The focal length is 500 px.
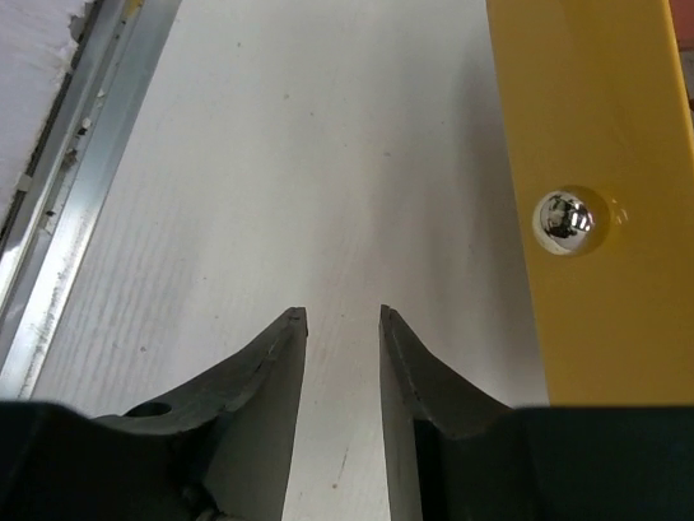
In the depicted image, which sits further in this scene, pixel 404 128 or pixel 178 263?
pixel 404 128

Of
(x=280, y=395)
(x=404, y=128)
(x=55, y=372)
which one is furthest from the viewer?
(x=404, y=128)

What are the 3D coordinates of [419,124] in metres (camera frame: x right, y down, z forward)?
(0.043, -0.081, 0.295)

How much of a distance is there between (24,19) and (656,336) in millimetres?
307

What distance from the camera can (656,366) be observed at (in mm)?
134

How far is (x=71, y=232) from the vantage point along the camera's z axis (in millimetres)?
250

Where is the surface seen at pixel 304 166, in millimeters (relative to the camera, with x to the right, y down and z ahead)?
(-23, -52, 278)

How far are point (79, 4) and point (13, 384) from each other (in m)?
0.19

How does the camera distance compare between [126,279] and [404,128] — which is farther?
[404,128]

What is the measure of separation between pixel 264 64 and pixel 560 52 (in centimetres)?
17.6

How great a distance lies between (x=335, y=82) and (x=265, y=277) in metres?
0.12

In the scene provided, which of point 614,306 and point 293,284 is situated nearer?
point 614,306

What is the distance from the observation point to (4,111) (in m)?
0.25

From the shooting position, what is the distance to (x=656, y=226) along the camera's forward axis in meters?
0.13

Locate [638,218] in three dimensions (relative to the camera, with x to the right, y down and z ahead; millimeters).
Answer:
(79, -11, 132)

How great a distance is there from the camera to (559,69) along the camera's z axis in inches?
6.00

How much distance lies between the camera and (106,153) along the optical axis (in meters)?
0.26

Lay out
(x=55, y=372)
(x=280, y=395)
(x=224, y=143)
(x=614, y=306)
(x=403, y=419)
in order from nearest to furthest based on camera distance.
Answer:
(x=403, y=419), (x=280, y=395), (x=614, y=306), (x=55, y=372), (x=224, y=143)

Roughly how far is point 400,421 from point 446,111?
0.26m

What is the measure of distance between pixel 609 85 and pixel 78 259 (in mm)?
239

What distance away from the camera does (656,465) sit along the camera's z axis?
31mm

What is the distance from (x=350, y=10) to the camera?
294mm

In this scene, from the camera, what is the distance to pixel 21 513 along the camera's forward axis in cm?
3.2
